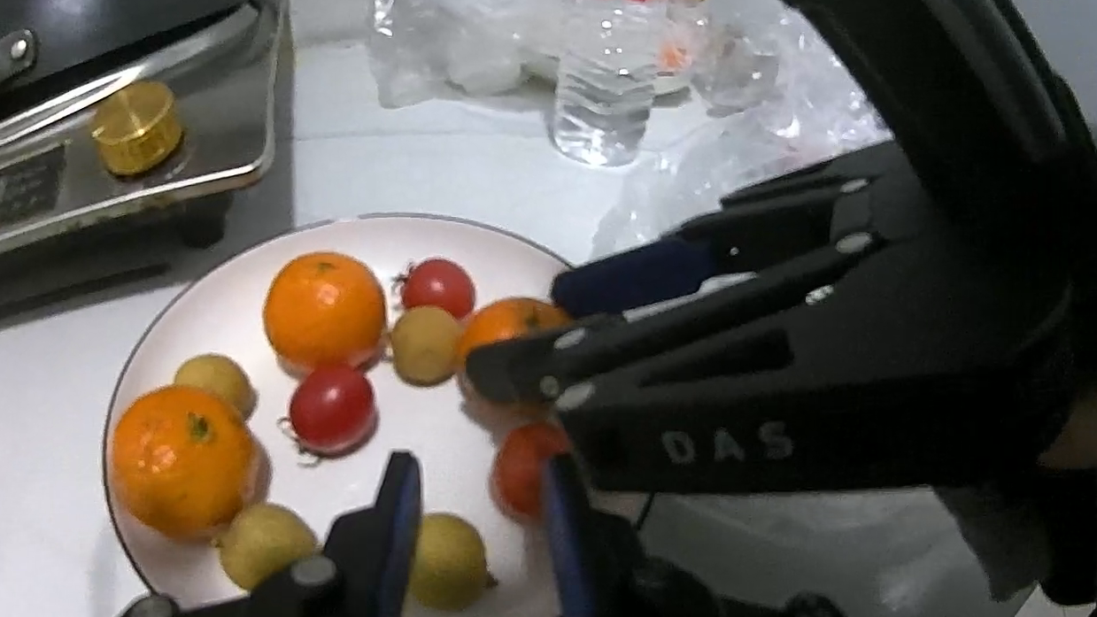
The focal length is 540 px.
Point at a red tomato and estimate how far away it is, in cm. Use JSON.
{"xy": [335, 404], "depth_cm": 15.6}
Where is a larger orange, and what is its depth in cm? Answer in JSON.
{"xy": [187, 460], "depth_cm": 12.4}
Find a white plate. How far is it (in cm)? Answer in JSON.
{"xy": [216, 312], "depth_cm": 19.0}
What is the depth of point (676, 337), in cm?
9.4
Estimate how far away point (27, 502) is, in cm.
15.0
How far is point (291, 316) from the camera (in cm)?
16.9
